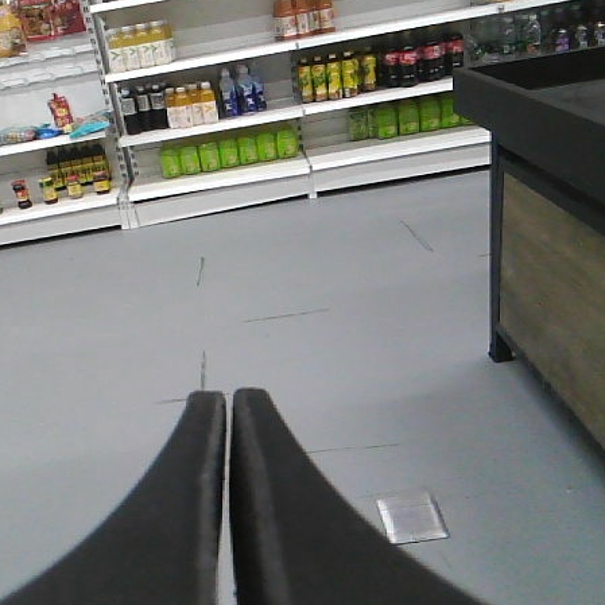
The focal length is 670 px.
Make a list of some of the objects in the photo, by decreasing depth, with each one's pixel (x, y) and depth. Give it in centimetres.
green jar: [190, 163]; 336.7 cm
green jar: [248, 152]; 336.0 cm
green jar: [170, 161]; 335.7 cm
green bottle: [387, 124]; 335.2 cm
white store shelf: [143, 189]; 334.8 cm
green bottle: [408, 121]; 334.8 cm
green jar: [228, 148]; 334.5 cm
green jar: [266, 144]; 334.3 cm
green jar: [208, 151]; 334.1 cm
white store shelf: [373, 150]; 327.1 cm
white store shelf: [276, 112]; 318.4 cm
white store shelf: [403, 93]; 313.3 cm
orange juice bottle: [208, 101]; 313.3 cm
white store shelf: [275, 47]; 307.2 cm

